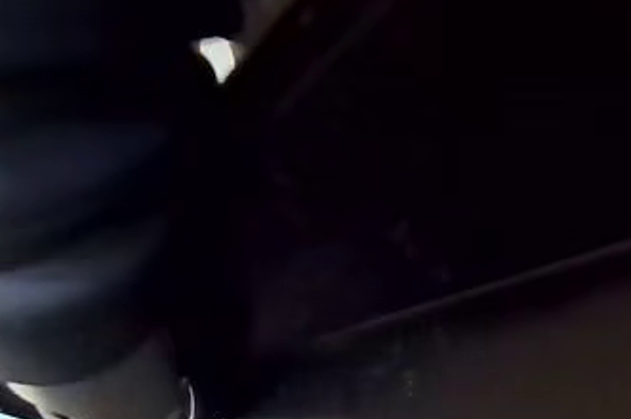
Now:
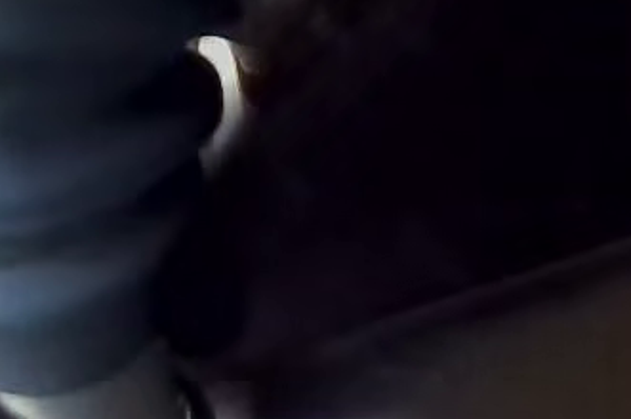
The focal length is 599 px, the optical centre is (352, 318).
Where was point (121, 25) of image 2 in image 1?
on the gripper
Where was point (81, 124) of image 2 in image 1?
on the gripper
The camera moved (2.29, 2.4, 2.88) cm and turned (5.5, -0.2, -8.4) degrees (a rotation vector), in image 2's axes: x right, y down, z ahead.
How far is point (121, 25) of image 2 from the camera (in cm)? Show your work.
In image 1: it moves with the camera, so can't triangulate
Depth by eye ≈ 6.4 cm
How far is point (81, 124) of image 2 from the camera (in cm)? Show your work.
In image 1: it moves with the camera, so can't triangulate
Depth by eye ≈ 6.8 cm
